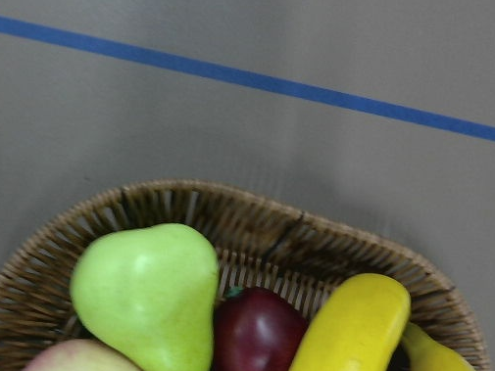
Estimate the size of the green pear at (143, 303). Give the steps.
Real size ≈ 7.2 cm
Edge pixels: (70, 297), (213, 309)
Size in pixels = √((213 − 70)² + (309 − 297)²) = 144 px
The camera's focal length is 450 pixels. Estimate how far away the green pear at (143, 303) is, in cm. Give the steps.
Distance from the camera = focal length × real size ÷ size in pixels = 450 × 7.2 ÷ 144 = 22.5 cm
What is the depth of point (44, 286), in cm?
25.3
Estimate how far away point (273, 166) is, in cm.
30.0
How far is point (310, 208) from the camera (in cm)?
30.4
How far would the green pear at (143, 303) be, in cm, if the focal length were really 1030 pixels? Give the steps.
Distance from the camera = focal length × real size ÷ size in pixels = 1030 × 7.2 ÷ 144 = 51.5 cm
